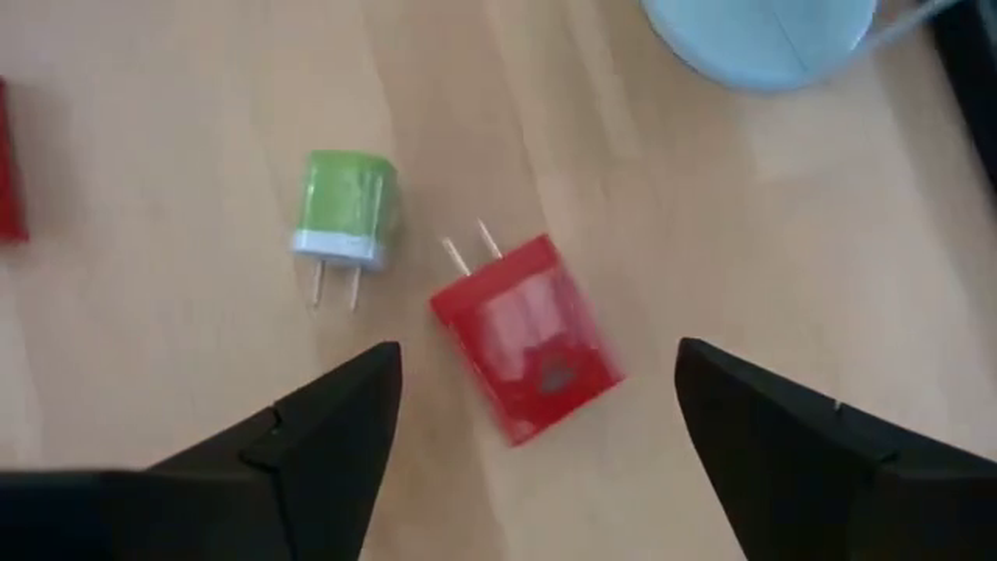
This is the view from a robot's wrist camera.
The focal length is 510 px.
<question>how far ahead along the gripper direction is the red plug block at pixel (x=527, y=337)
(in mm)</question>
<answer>55 mm</answer>
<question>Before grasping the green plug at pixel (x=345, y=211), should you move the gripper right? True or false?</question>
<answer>false</answer>
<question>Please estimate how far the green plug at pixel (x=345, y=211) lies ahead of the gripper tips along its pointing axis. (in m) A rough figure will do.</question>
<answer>0.06 m</answer>
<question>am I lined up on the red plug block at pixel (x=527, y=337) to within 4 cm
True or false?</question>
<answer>true</answer>
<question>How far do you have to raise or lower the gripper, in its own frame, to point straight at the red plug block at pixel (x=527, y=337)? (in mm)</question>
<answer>down by 23 mm</answer>
